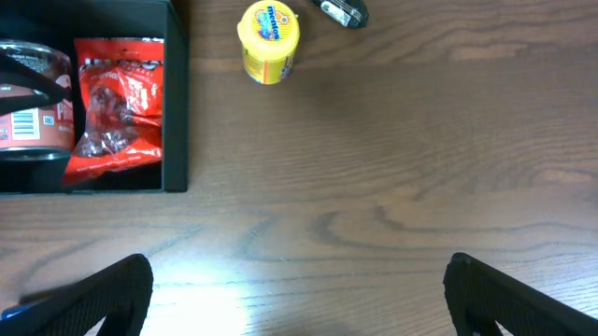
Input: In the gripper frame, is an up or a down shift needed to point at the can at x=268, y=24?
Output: Up
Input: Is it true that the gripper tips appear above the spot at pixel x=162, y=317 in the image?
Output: Yes
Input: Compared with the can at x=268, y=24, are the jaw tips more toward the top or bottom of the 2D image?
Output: Bottom
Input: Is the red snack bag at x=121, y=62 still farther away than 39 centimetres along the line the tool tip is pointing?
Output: No
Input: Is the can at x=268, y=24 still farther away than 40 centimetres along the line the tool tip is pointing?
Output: No
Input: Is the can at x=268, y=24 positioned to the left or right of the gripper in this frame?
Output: Left
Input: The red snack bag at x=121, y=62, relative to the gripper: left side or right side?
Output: Left
